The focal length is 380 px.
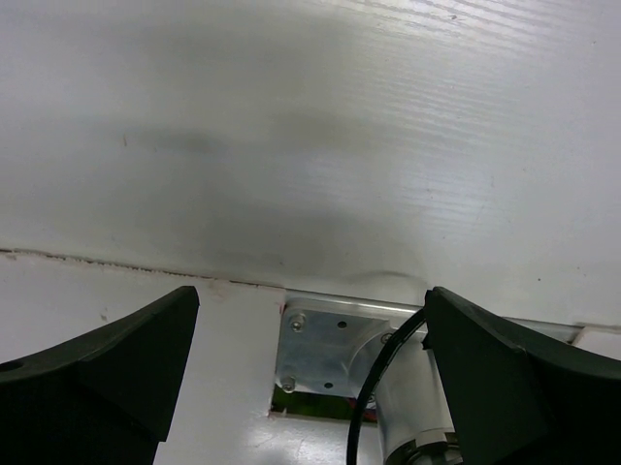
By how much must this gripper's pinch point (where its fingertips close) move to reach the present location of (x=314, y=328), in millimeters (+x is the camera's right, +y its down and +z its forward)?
(1, 40, 107)

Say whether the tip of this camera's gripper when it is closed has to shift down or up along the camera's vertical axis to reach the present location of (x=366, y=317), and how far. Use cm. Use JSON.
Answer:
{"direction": "down", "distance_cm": 3.1}

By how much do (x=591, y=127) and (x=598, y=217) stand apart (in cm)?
5.6

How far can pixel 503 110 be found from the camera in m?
0.195

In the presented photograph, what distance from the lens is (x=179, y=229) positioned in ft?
0.769

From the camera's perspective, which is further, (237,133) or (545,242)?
(545,242)

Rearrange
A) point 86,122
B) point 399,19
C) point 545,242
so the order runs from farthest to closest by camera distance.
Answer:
point 545,242 → point 86,122 → point 399,19

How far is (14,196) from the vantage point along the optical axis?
8.93 inches

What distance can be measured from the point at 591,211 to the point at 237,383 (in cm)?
26.5

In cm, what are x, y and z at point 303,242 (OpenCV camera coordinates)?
(-0.9, 0.3, 23.6)

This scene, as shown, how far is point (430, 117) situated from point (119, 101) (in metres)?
0.163

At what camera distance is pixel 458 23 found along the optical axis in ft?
0.580

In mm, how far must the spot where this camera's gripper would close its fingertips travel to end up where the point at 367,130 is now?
99

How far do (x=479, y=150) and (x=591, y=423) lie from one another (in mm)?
170

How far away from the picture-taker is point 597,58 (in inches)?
7.16

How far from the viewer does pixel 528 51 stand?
0.181 meters

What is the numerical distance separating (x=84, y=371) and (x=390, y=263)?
189 mm

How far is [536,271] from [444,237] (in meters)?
0.066

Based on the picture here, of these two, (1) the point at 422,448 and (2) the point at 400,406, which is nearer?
(1) the point at 422,448

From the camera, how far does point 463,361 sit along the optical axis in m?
0.111

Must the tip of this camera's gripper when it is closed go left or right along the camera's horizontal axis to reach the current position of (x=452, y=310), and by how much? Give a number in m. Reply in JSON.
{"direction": "right", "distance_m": 0.045}

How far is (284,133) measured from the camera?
8.05 inches

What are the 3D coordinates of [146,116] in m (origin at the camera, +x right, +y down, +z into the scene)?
(-0.091, -0.064, 0.202)

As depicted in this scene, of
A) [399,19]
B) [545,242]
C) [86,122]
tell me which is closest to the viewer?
[399,19]

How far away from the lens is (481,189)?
215 mm

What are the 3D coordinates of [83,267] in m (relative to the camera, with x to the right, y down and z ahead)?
(-0.151, 0.020, 0.245)

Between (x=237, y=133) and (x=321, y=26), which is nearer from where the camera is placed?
(x=321, y=26)
